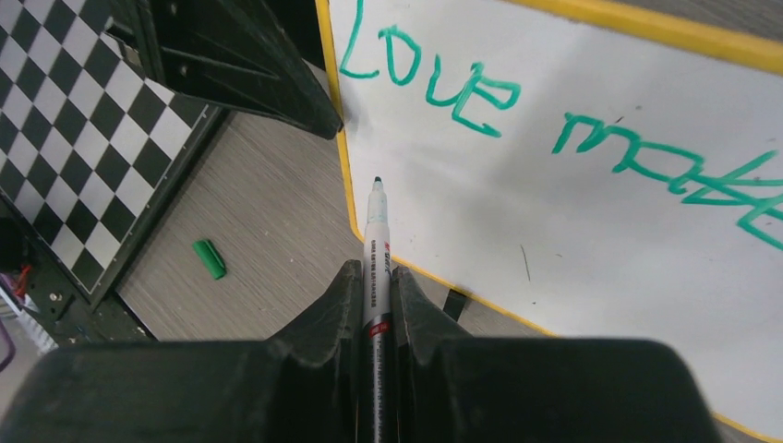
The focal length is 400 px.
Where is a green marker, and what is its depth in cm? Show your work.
Pixel: (205, 249)
Edges: (199, 241), (223, 276)
Size in pixels = √((223 − 199)² + (276 − 241)²) = 42 px
Physical size ≈ 4.0 cm
Distance from the camera = focal length × physical size / size in pixels = 400 × 4.0 / 42 = 38.1 cm
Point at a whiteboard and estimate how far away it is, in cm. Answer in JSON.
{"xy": [569, 145], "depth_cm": 15.0}
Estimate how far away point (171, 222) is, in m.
0.39
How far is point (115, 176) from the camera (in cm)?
38.5
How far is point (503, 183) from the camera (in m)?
0.18
